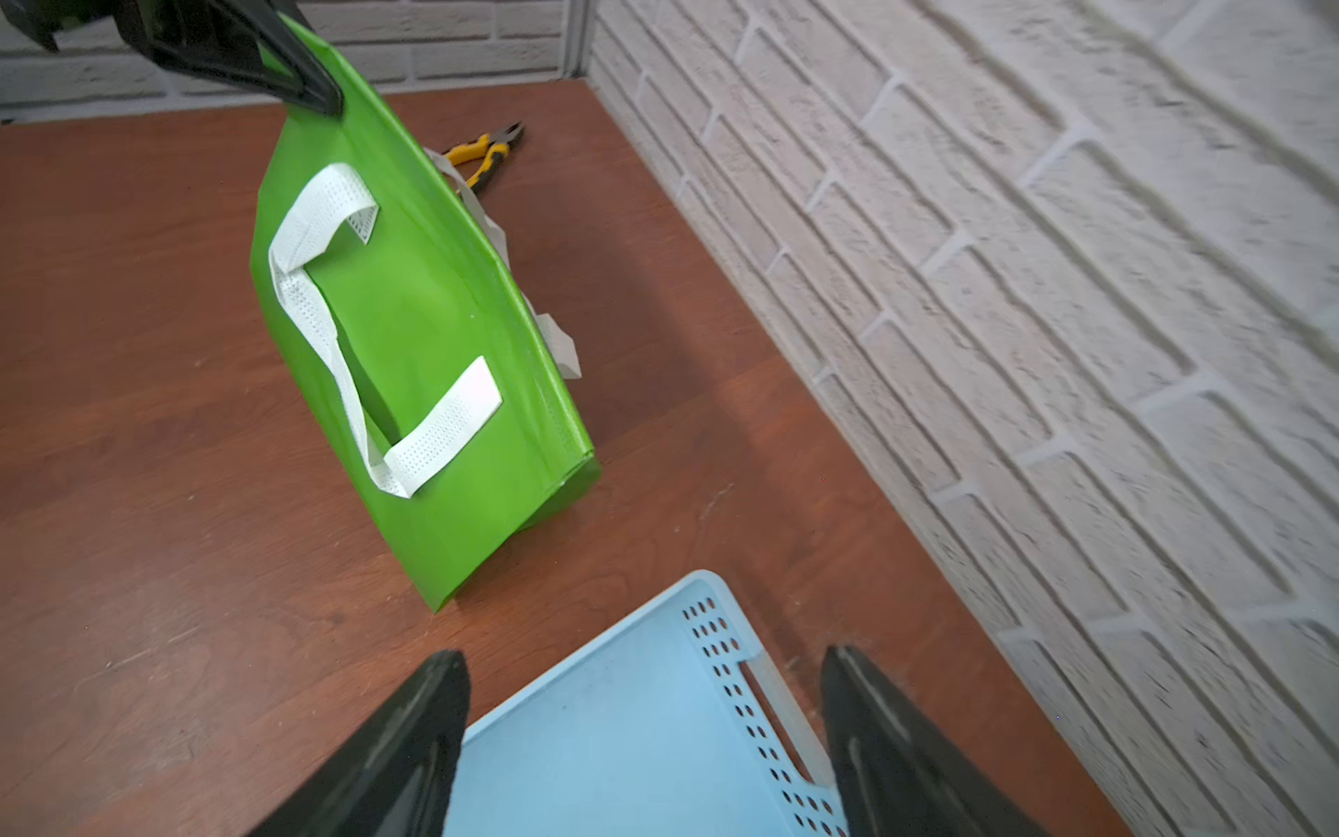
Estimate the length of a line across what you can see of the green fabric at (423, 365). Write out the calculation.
Physical span: about 24.5 cm
Edge pixels: (285, 123), (517, 529)
Span in pixels = sqrt((517 - 285)^2 + (529 - 123)^2) = 468 px
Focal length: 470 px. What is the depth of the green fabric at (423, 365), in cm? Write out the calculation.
Depth = focal length * physical span / span in pixels = 470 * 24.5 / 468 = 24.6 cm
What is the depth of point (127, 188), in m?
0.444
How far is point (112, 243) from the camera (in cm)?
41.6
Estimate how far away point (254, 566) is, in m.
0.339
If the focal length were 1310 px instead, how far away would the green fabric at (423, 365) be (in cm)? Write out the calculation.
Depth = focal length * physical span / span in pixels = 1310 * 24.5 / 468 = 68.6 cm
